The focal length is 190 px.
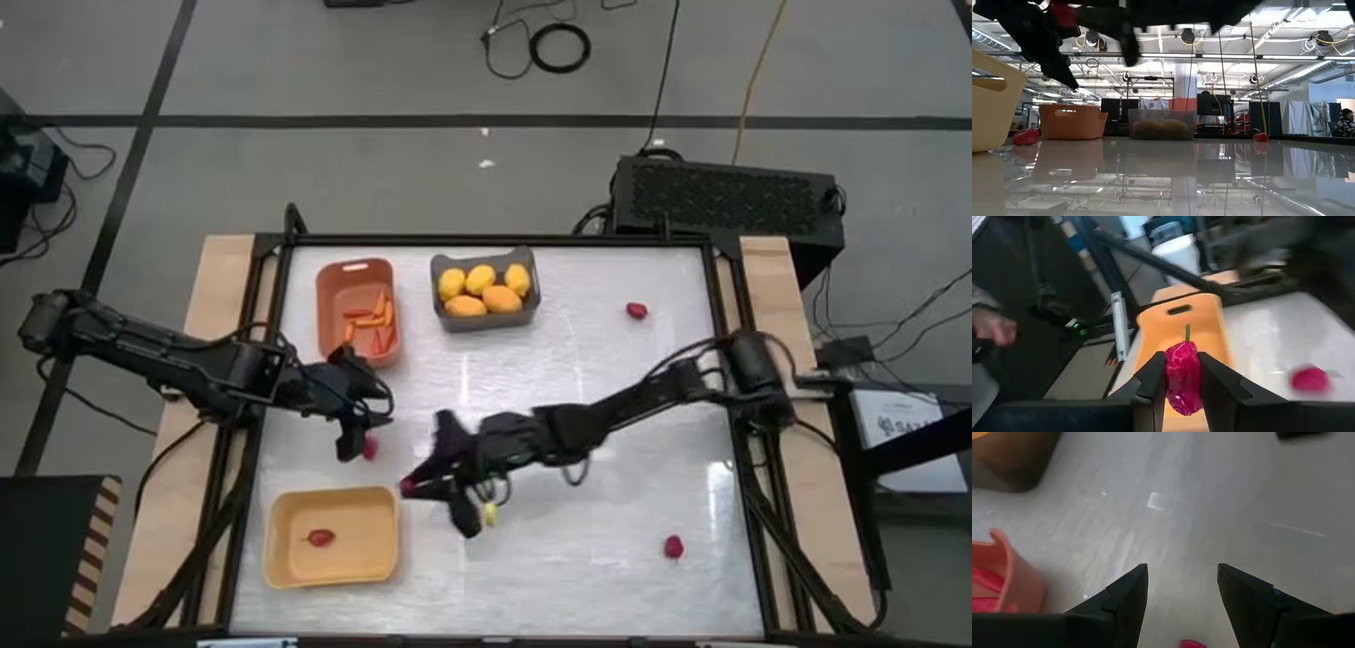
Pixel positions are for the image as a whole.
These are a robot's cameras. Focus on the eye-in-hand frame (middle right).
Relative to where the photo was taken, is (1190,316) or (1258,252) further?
(1190,316)

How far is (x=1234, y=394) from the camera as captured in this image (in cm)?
6.2

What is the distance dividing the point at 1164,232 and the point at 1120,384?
2.157 m

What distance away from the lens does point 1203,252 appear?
241.9 centimetres

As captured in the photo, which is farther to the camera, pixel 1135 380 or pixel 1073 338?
pixel 1073 338

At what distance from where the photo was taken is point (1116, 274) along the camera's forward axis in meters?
0.416

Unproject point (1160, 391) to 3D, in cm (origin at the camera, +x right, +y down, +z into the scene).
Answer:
(-0.1, 2.6, 7.5)

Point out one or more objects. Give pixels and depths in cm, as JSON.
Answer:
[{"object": "dark red pepper", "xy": [1183, 377], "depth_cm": 9.5}]

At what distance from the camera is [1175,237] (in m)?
2.192

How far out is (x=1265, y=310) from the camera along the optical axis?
0.361m

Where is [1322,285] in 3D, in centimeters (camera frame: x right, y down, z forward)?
(11.7, -2.9, 14.1)

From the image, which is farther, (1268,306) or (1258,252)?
(1268,306)

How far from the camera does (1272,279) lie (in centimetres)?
39.8

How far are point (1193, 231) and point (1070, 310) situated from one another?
6.986ft

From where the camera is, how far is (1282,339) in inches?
11.71

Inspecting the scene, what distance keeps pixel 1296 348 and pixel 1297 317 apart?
2.88 inches

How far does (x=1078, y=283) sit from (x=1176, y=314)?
6.809 ft

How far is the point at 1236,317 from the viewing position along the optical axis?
381 millimetres
